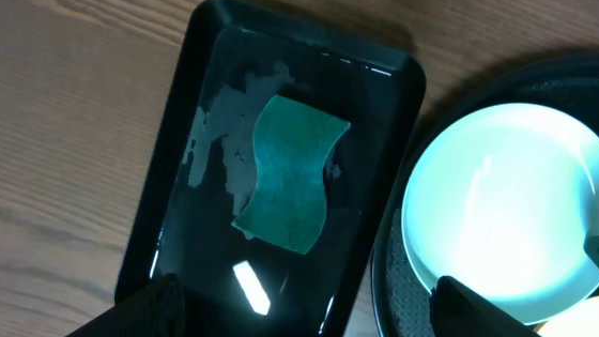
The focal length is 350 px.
Range to point (x=247, y=98)?
(a) 31 cm
(b) 65 cm
Answer:
a
Range to point (x=379, y=83)?
(a) 30 cm
(b) 11 cm
(c) 7 cm
(d) 18 cm
Answer:
a
Range to point (x=515, y=110)?
(a) 27 cm
(b) 56 cm
(c) 115 cm
Answer:
a
Range to point (x=541, y=63)?
(a) 17 cm
(b) 10 cm
(c) 46 cm
(d) 28 cm
Answer:
d
Range to point (x=370, y=183)?
(a) 15 cm
(b) 64 cm
(c) 7 cm
(d) 31 cm
Answer:
d
Range to point (x=3, y=211)?
(a) 32 cm
(b) 46 cm
(c) 65 cm
Answer:
a
Judge whether point (x=240, y=213) lies more than 50 cm away from the camera.
(a) No
(b) Yes
Answer:
a
